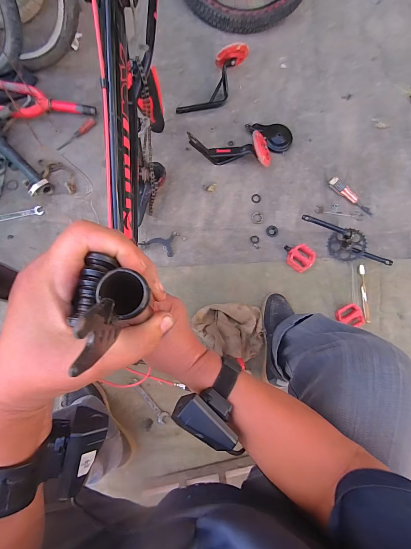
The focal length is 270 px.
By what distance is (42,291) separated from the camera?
154 mm

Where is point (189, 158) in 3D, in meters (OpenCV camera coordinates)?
(-0.050, -0.365, 0.883)

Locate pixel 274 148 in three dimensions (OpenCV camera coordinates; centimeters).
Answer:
(22.3, -40.7, 91.1)

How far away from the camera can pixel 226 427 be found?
0.283 metres

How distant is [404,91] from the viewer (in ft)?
3.338

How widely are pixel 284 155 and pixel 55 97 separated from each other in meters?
0.738

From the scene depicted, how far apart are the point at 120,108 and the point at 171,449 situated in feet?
2.502

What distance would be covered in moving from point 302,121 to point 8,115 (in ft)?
2.944

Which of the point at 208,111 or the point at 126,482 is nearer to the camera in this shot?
the point at 126,482

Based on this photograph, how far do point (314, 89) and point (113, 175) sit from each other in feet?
2.932

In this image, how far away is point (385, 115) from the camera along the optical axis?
3.240ft

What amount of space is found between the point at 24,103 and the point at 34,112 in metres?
0.065

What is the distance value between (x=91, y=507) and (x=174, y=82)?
3.617 feet

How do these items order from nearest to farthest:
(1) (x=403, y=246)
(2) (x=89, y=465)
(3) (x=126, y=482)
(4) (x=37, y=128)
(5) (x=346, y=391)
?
(2) (x=89, y=465) < (5) (x=346, y=391) < (3) (x=126, y=482) < (4) (x=37, y=128) < (1) (x=403, y=246)

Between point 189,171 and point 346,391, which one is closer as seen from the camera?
point 346,391

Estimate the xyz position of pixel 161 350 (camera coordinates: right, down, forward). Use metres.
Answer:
(-0.048, 0.084, 0.296)

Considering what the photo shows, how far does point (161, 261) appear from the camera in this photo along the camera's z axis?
0.825 meters

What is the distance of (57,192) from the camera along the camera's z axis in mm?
814

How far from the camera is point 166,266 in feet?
2.727

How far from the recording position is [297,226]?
0.898 m

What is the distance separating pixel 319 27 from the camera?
3.301ft

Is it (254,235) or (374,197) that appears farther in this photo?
(374,197)

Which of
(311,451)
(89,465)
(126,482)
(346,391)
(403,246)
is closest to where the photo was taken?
(89,465)
